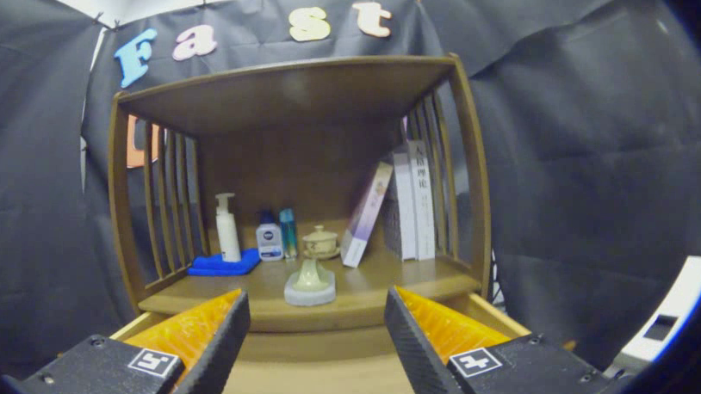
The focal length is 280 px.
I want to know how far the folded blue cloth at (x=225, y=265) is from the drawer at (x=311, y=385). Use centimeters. 34.9
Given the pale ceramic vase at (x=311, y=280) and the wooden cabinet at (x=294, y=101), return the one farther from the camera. wooden cabinet
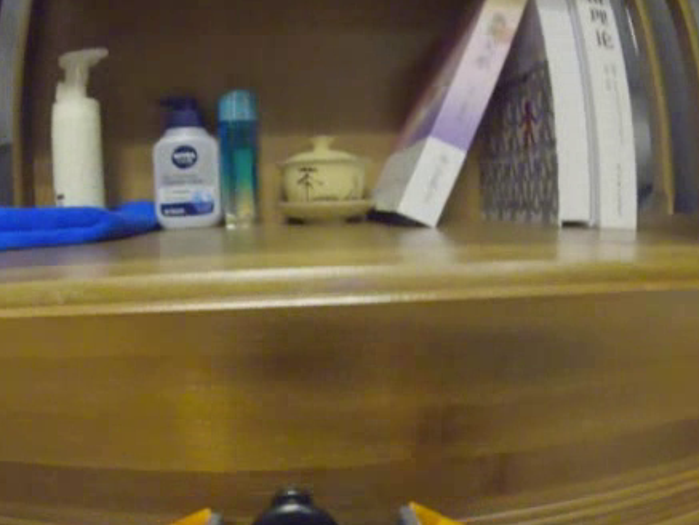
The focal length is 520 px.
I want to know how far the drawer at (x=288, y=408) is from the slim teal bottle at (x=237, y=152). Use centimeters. 36.9
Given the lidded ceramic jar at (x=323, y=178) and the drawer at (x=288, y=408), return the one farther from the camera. lidded ceramic jar
